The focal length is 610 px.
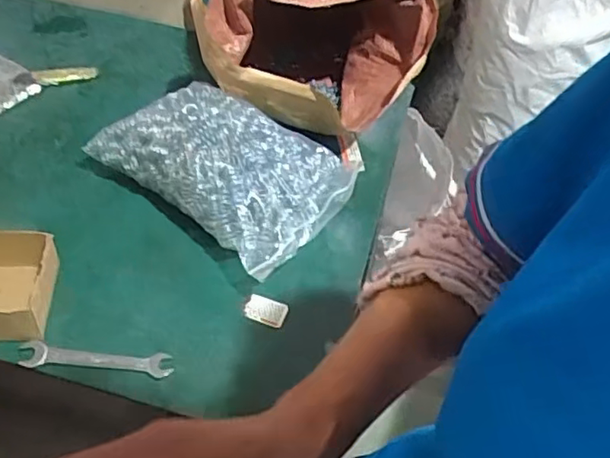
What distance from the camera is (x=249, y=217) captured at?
62.1 cm

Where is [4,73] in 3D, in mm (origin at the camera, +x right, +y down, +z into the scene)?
(-371, -192, 753)

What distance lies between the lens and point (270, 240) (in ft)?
2.056

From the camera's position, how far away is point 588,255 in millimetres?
213

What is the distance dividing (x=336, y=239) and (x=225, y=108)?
18.8 cm

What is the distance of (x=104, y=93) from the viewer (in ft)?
2.551

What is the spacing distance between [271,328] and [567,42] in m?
1.150

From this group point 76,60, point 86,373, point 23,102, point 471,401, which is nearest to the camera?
point 471,401

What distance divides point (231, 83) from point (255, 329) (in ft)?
0.892

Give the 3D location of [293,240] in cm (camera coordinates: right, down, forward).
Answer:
(-1.1, 1.1, 62.4)

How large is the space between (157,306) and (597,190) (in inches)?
18.27

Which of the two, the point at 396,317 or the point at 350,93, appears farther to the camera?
the point at 350,93

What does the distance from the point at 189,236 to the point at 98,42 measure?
35.6 centimetres

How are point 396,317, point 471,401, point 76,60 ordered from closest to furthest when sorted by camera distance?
point 471,401
point 396,317
point 76,60

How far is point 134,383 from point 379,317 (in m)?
0.310

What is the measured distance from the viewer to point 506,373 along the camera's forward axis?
213 mm

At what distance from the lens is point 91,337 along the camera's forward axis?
568 mm

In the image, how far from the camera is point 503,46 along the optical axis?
153.7cm

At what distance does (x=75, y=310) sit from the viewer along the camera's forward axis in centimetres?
58.6

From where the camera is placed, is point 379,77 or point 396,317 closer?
point 396,317

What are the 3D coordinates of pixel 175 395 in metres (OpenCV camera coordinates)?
(-0.118, 0.151, 0.552)

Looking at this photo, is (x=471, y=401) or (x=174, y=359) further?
(x=174, y=359)

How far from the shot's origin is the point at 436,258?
13.13 inches
